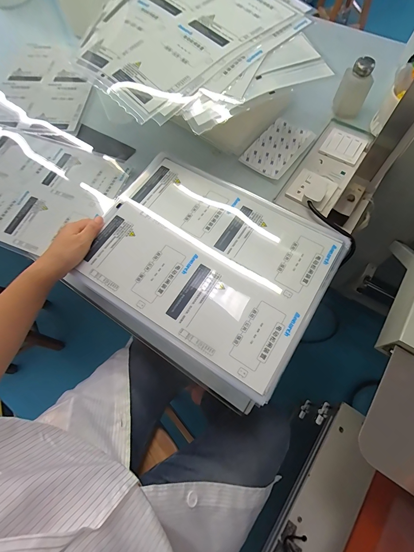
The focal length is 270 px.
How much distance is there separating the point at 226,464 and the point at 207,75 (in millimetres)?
689

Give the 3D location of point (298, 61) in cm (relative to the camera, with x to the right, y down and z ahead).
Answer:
(16.3, -38.2, 48.7)

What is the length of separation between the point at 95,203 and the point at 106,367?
1.150ft

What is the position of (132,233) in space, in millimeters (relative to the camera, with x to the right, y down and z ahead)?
(-129, -73, 473)

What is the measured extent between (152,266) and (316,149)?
49.3 cm

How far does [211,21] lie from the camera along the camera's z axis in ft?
1.747

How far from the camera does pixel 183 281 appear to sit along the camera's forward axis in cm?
43.4

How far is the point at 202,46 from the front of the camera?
507 mm

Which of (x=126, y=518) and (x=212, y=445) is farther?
(x=212, y=445)

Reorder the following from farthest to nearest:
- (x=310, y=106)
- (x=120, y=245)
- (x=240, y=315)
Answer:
(x=310, y=106)
(x=120, y=245)
(x=240, y=315)

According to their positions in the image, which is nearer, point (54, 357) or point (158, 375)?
point (158, 375)

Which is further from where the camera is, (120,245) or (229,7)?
(229,7)

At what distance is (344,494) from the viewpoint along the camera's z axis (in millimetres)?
627

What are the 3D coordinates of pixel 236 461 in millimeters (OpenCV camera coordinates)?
(52, 328, 484)

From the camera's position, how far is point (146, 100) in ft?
1.523

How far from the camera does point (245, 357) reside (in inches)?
15.09

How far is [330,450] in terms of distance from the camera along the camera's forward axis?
0.660m

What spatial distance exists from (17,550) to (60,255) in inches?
13.76

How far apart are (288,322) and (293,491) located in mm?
527

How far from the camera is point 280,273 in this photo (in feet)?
1.419

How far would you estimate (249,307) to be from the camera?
414 millimetres

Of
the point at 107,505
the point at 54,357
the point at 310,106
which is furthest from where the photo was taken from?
the point at 54,357

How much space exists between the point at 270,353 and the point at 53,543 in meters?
0.287
